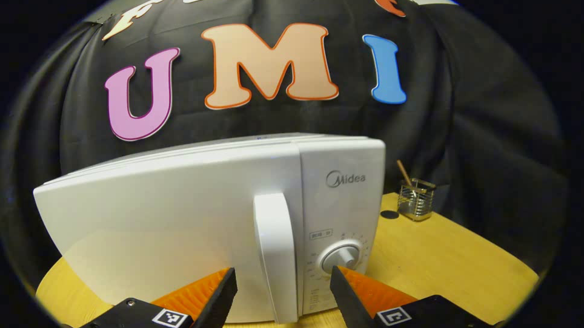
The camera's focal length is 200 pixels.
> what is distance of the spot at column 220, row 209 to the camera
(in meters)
Seen from the camera, the spot at column 220, row 209 lies at a depth of 0.11 m.
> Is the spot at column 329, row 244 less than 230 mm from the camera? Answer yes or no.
Yes.
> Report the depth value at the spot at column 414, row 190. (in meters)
The spot at column 414, row 190 sits 0.41 m from the camera.
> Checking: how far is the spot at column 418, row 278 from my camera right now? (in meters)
In camera coordinates, the spot at column 418, row 278 has a depth of 0.22 m.
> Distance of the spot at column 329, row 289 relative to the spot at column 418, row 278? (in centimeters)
The distance separating the spot at column 418, row 278 and the spot at column 329, row 289 is roughly 20 cm.
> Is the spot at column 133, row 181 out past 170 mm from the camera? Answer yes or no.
No.
